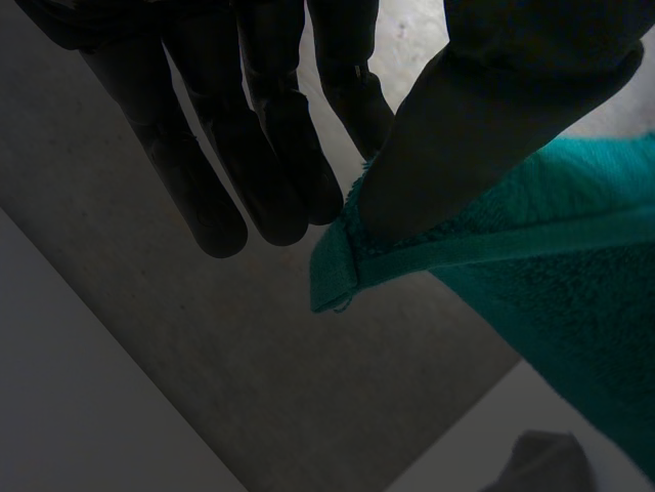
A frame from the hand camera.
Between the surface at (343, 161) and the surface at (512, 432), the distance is 19.5 in.
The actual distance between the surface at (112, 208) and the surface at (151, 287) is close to 6.3 in.
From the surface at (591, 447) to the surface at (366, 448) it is 14.4 in.
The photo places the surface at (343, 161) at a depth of 28.1 in.
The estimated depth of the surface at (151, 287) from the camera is 27.9 in.
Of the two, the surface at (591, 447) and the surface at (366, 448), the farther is the surface at (366, 448).
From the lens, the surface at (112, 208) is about 28.2 in away.
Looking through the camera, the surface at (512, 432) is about 21.5 in away.
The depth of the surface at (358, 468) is 27.1 in.
